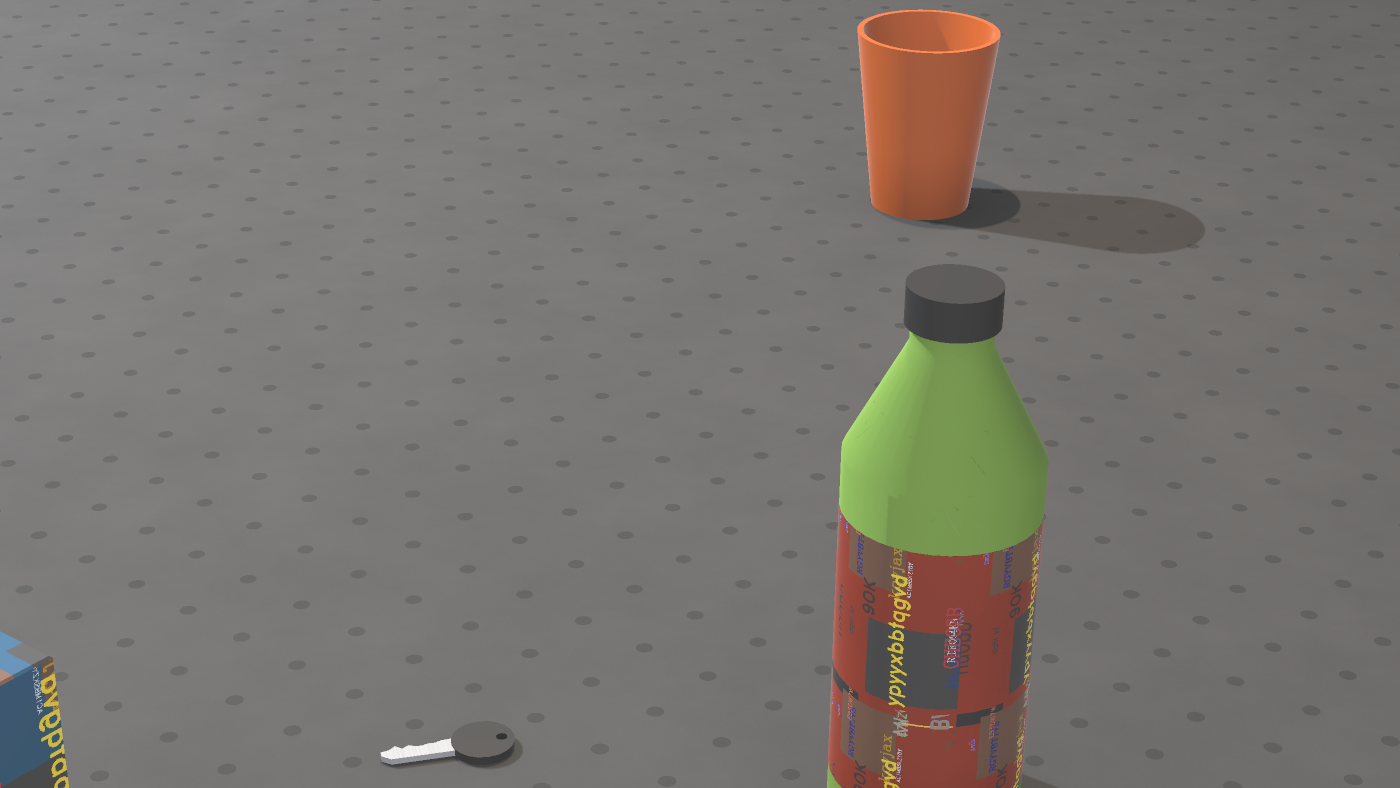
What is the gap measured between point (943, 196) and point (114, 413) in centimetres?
45.4

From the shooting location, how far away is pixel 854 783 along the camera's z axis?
78.0 centimetres

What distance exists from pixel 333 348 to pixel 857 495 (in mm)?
445

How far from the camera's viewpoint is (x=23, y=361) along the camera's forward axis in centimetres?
110.5

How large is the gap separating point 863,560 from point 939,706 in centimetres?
5.3

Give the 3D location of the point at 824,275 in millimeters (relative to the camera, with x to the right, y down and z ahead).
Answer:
(62, -59, 1206)

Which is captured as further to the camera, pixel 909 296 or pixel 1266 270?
pixel 1266 270

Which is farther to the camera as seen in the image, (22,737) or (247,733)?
(247,733)

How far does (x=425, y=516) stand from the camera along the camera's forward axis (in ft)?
3.210

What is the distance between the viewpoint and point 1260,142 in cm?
138.7

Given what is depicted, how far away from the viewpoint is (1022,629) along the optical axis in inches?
29.73

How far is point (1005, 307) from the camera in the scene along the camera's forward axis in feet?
3.848

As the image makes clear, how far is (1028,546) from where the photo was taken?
2.432ft

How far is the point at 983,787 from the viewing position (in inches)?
30.36

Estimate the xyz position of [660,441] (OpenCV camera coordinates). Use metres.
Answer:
(-0.017, 0.021, 1.040)

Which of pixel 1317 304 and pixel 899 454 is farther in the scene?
pixel 1317 304

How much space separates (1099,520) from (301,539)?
0.323m
